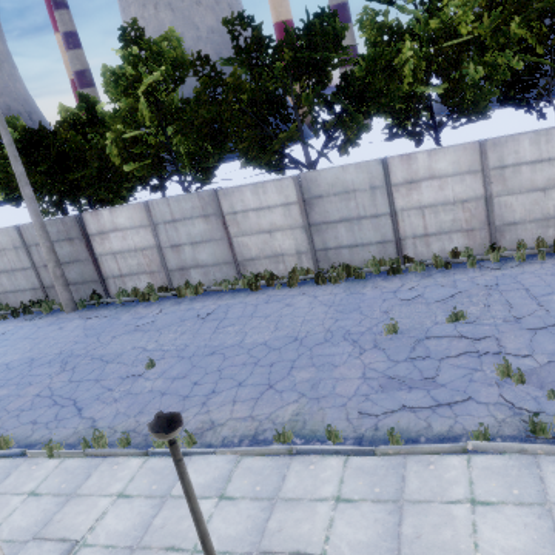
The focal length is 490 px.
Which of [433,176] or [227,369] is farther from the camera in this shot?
[433,176]

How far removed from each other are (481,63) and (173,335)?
14.6 metres

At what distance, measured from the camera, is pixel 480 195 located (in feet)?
49.9

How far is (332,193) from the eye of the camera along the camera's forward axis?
1661cm

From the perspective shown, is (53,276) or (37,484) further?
(53,276)

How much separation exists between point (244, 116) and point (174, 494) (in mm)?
14228

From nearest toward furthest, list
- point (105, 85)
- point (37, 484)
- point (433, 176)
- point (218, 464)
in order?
point (218, 464)
point (37, 484)
point (433, 176)
point (105, 85)

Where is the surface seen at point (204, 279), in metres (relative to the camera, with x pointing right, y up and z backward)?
(-2.79, -0.03, -19.39)

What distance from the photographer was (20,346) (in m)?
18.1

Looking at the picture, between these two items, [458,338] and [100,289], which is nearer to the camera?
[458,338]

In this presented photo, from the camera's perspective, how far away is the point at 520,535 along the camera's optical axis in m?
6.38

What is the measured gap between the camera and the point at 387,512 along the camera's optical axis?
7283 millimetres

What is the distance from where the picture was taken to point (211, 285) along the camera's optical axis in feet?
63.6

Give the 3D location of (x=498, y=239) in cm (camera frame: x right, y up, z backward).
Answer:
(720, 126, -1552)

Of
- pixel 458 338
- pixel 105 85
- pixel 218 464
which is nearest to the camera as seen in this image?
pixel 218 464

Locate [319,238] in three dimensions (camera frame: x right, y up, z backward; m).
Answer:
(1.54, 1.44, -17.34)

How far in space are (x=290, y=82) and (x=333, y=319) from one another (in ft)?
32.2

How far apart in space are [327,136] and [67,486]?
44.4ft

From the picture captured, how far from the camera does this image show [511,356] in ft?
33.2

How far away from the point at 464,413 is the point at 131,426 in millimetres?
7043

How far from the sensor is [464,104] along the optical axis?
17656mm

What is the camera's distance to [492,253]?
15.0m

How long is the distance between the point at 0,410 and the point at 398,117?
52.4ft
